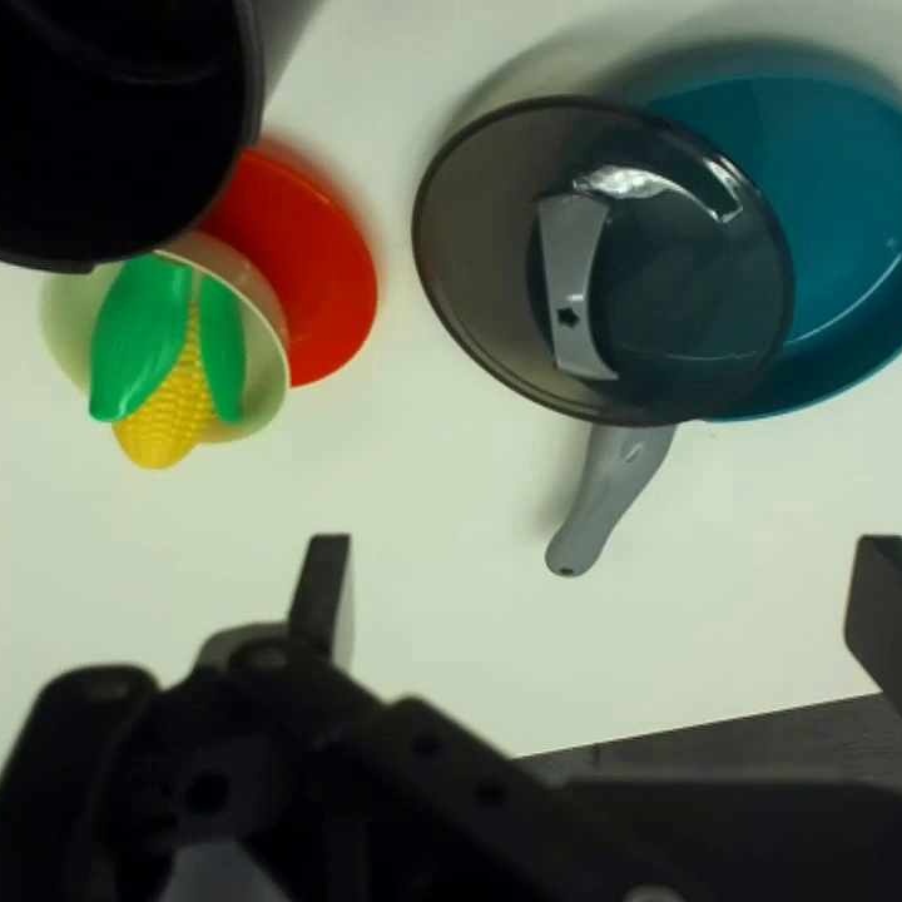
**Question:** Tell me if the lid at pixel (598, 242) would slide into a 0.2 meters opening without touching the sides. Write 1 for yes and 0 for no.
**Answer:** 1

